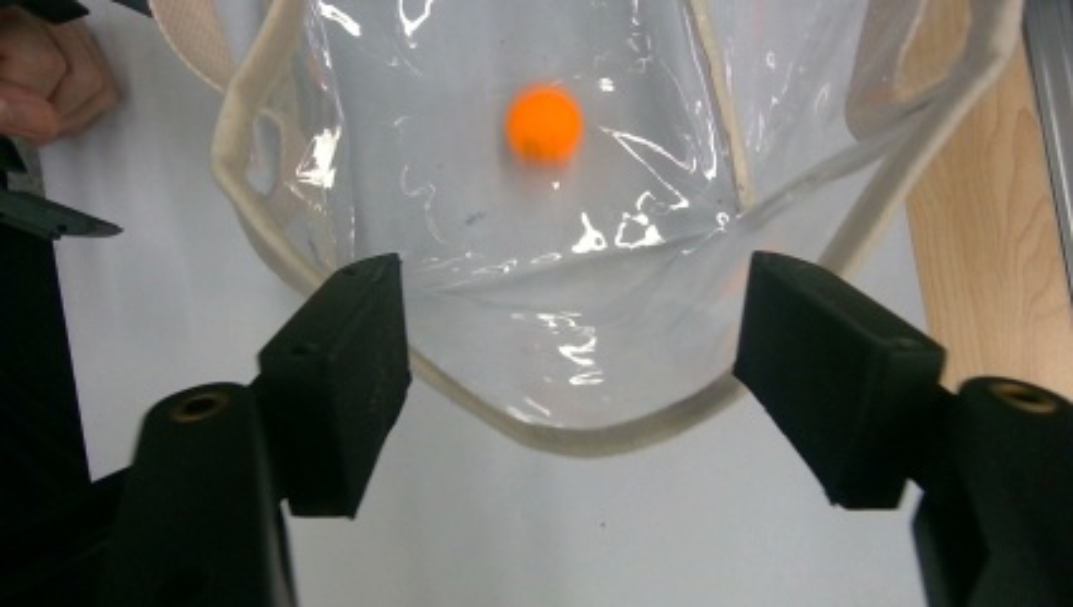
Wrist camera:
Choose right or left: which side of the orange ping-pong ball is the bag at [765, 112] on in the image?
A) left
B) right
B
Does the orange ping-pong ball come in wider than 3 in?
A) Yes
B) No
B
